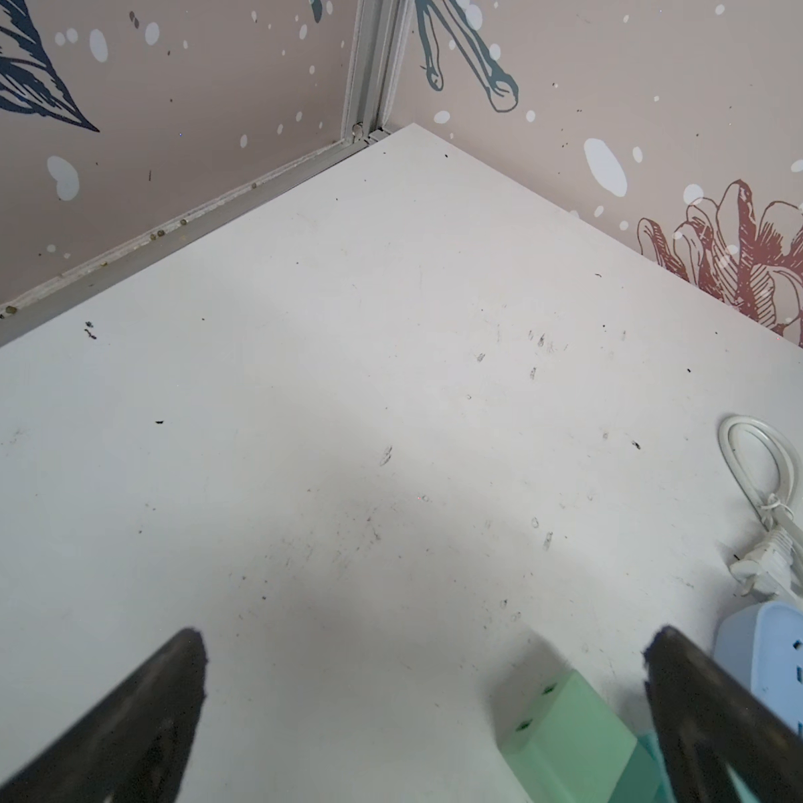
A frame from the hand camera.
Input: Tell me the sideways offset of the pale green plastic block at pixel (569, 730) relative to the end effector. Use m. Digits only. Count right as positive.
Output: 0.057
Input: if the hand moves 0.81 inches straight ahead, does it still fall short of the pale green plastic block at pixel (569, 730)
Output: yes
